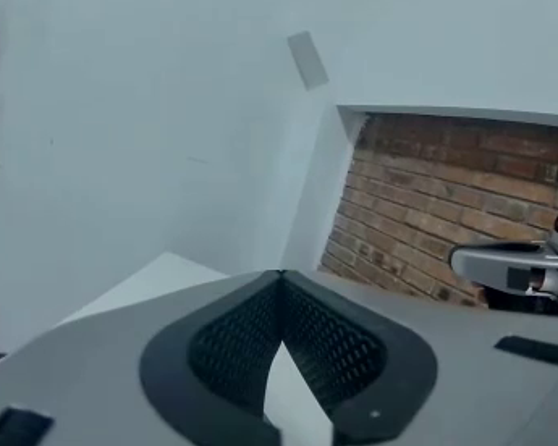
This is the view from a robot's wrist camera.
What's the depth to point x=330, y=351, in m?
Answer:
Approximately 0.087 metres.
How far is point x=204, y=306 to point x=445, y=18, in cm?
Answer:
They're about 90.0 centimetres apart.
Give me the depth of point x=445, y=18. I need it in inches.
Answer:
Roughly 18.3 inches from the viewpoint.
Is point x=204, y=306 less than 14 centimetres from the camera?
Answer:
Yes.
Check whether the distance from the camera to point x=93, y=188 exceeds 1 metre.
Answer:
No.
